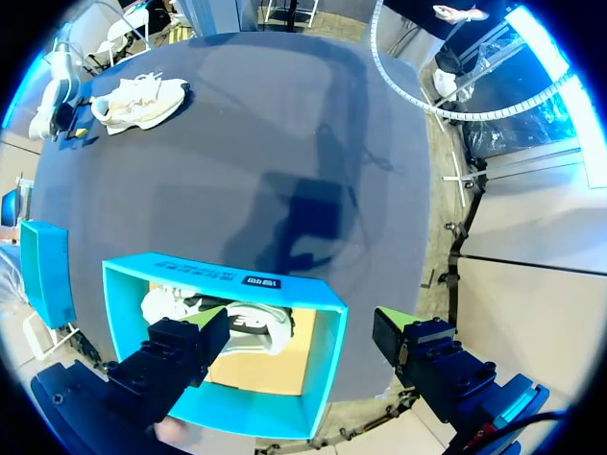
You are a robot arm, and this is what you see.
distance from camera to the spot at <220, 153>?
about 355 mm
Distance from the spot at <240, 77> to the spot at <370, 130>?
about 323 mm
What is the distance between the spot at <388, 121> and the spot at <220, 153>, measured point to point?
about 376 mm
Tell me how far into the scene the spot at <471, 200> sits, measured from the camera.
about 1327 mm
